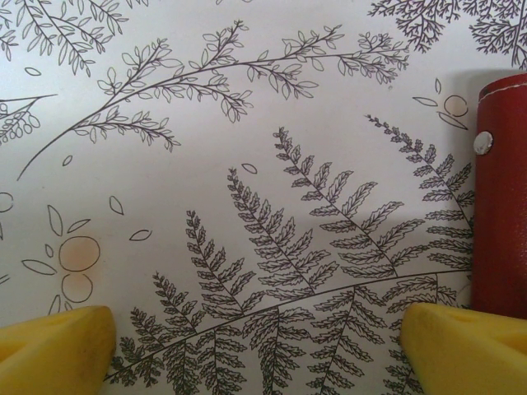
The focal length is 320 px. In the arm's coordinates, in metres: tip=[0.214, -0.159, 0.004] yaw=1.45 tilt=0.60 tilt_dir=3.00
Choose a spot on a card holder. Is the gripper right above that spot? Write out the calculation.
Card holder: at (502, 214)
Going straight down, the gripper lands at: (272, 315)
Error right in the picture ≈ 0.060 m
Error up in the picture ≈ 0.027 m
Picture right, in the arm's axes = (cos(yaw), sin(yaw)) = (cos(1.45), sin(1.45)) = (0.121, 0.993)
Picture up, in the arm's axes = (-sin(yaw), cos(yaw)) = (-0.993, 0.121)
Move = error right × picture right + error up × picture up = 0.060 × (0.121, 0.993) + 0.027 × (-0.993, 0.121) = (-0.020, 0.063) m
New position = tip + move = (0.214, -0.159) + (-0.020, 0.063) = (0.194, -0.096) m
Length of the move = √((-0.020)² + 0.063²) = 0.066 m
Lined up (within 0.02 m)? 0.066 ≥ 0.02, so no
